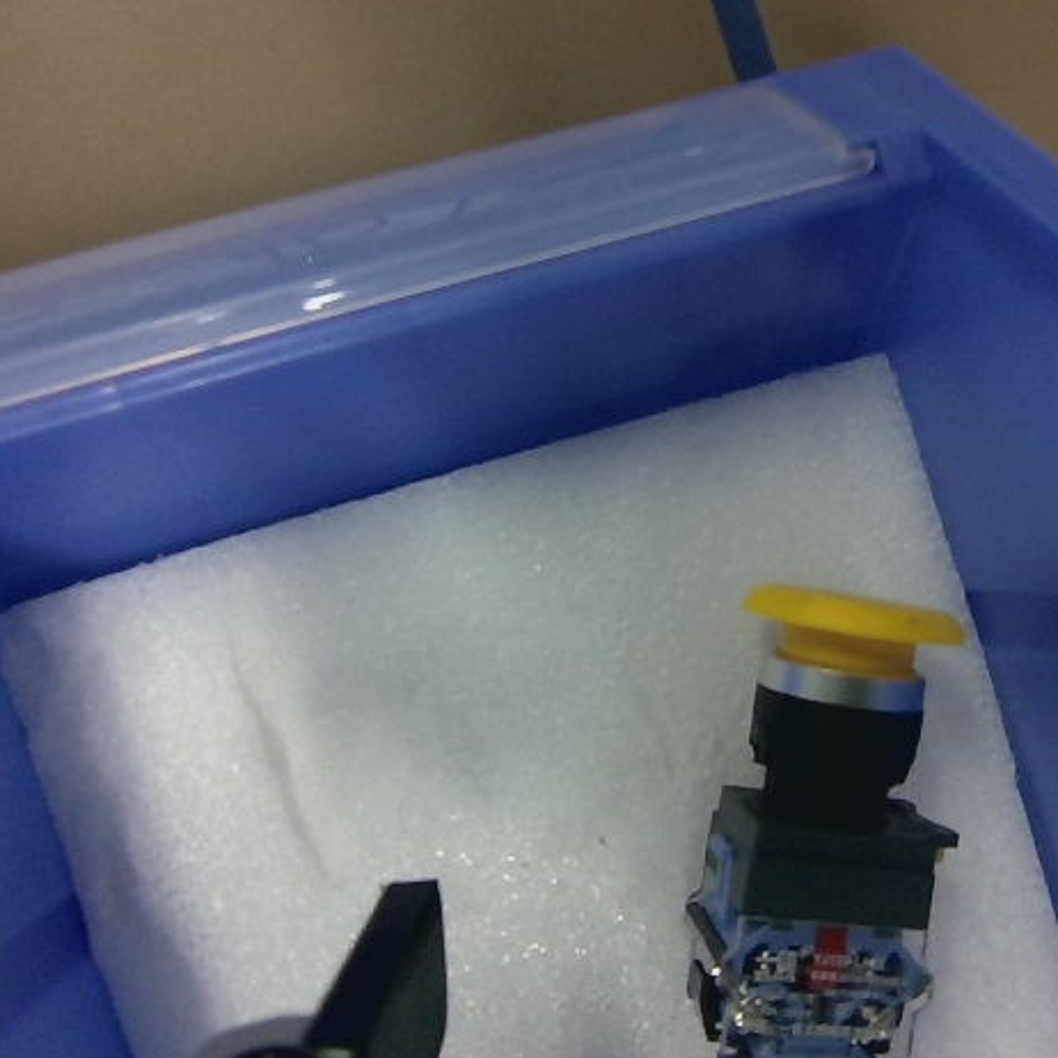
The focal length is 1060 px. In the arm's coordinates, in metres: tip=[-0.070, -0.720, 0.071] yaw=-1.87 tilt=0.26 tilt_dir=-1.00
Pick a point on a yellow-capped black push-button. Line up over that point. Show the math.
Yellow-capped black push-button: pixel (832, 853)
Going straight down, the gripper lands at: (740, 890)
Offset right in the image ≈ 0.015 m
Offset up in the image ≈ 0.005 m
Image right, in the arm's axes = (cos(yaw), sin(yaw)) = (cos(-1.87), sin(-1.87)) = (-0.295, -0.956)
Image up, in the arm's axes = (-sin(yaw), cos(yaw)) = (0.956, -0.295)
Move = offset right × image right + offset up × image up = 0.015 × (-0.295, -0.956) + 0.005 × (0.956, -0.295) = (0.000, -0.016) m
New position = tip + move = (-0.070, -0.720) + (0.000, -0.016) = (-0.070, -0.736) m
Length of the move = √(0.000² + (-0.016)²) = 0.016 m
Lined up to begin with (within 0.02 m)? 0.016 < 0.02, so yes
